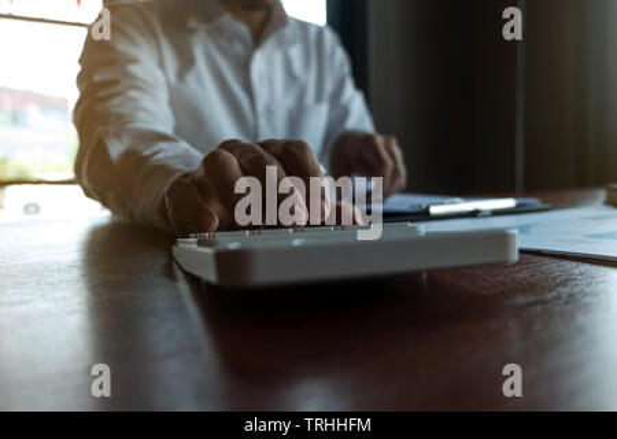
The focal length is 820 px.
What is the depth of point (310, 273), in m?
0.397
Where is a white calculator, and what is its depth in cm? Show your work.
Location: (335, 253)
Edge pixels: (176, 258), (516, 247)
Size in the image = √((516 - 176)² + (258 - 247)²) = 340 px
Real size ≈ 17.0 cm
Distance from the camera = focal length · real size / size in the image = 820 · 17.0 / 340 = 41.0 cm
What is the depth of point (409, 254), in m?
0.413
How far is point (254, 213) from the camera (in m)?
0.588
